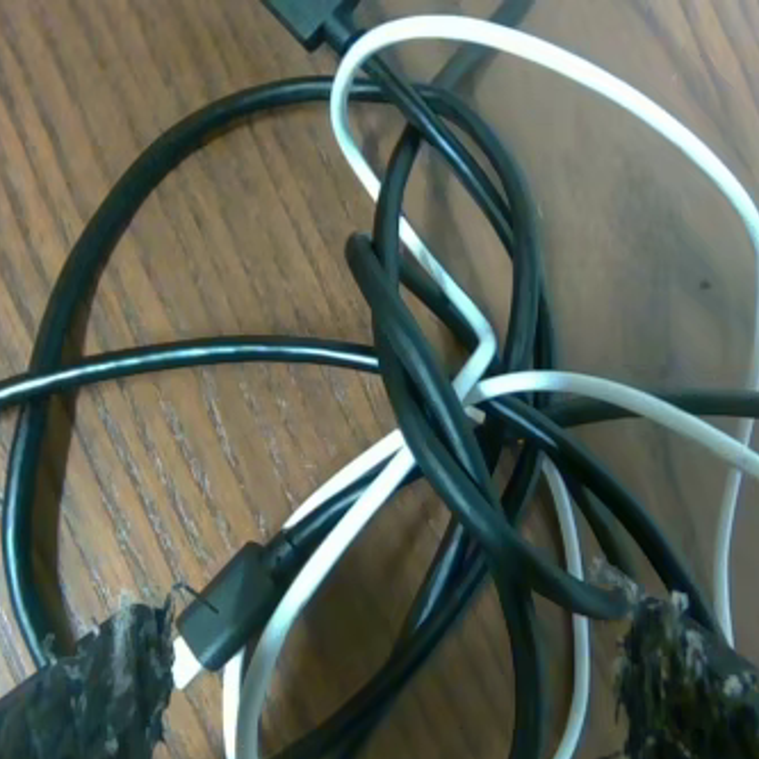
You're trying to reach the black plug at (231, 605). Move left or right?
Going by the photo, left.

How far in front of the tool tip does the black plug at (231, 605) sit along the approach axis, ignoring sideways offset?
The black plug at (231, 605): 1.1 in.

